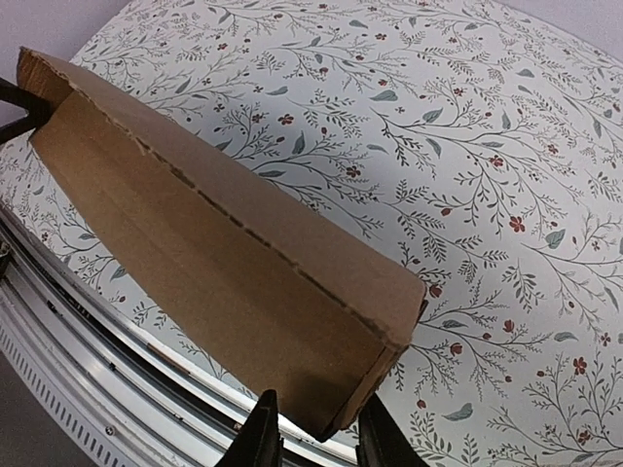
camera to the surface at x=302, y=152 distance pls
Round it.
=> 0.35 m.
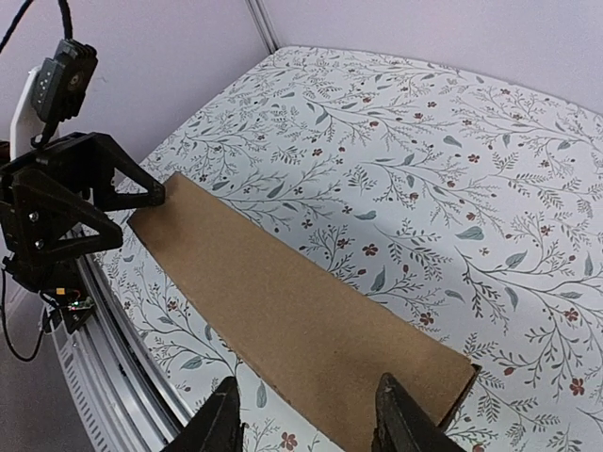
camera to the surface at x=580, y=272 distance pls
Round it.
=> 0.26 m.
